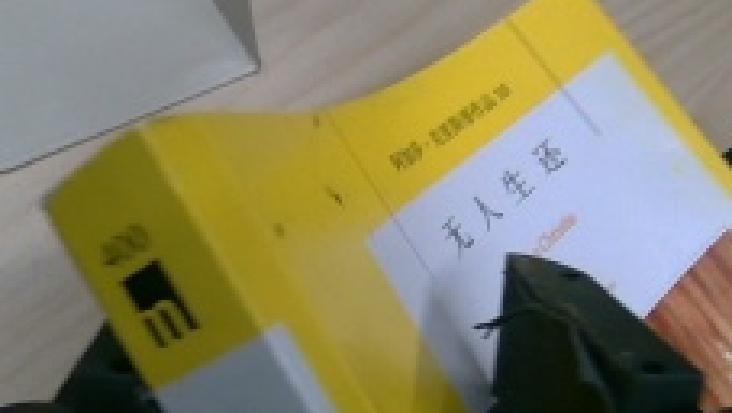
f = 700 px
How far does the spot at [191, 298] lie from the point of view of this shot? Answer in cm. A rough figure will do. 6 centimetres
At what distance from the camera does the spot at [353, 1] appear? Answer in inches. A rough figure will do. 9 inches
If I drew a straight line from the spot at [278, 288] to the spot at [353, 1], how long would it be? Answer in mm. 176 millimetres
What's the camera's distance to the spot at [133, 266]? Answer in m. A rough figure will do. 0.07 metres
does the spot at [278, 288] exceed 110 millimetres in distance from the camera no
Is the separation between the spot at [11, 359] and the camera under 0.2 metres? yes
